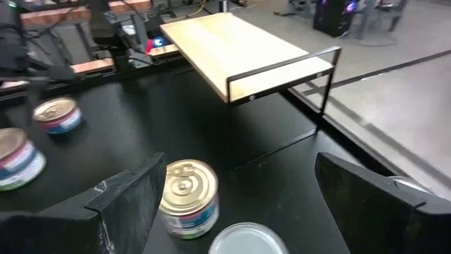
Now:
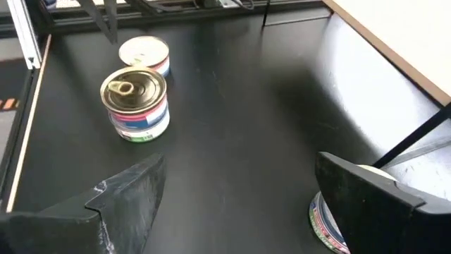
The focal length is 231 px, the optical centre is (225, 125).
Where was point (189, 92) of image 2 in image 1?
[94, 135]
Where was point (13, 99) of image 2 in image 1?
out of view
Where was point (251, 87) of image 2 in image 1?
[147, 123]
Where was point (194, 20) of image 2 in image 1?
[115, 80]
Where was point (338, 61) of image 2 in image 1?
hidden
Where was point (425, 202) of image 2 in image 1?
on the gripper
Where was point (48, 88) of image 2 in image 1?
out of view
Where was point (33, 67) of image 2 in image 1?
out of view
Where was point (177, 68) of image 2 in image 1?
[89, 118]
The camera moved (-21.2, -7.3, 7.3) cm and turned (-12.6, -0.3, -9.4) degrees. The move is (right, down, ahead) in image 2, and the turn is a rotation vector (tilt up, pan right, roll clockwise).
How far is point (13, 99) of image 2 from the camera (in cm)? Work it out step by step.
Match in image 1: out of view, so can't triangulate
Depth ≈ 37.8 cm
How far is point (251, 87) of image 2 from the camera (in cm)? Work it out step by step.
Match in image 1: (147, 123)
Lens distortion: small
Corrected for the turn = (147, 123) rotated by (12.6, 0.3, 9.4) degrees = (151, 58)
Shift in x = 151 - 251 = -100 px
Pixels from centre = 151 - 225 = -74 px
Depth = (focal length * move right - pixels from centre * move ahead) / shift = (231 * (-21.2) - (-74) * 7.3) / (-100) = (-4897.2 - (-540.2)) / (-100) = -4357 / (-100) = 43.6 cm
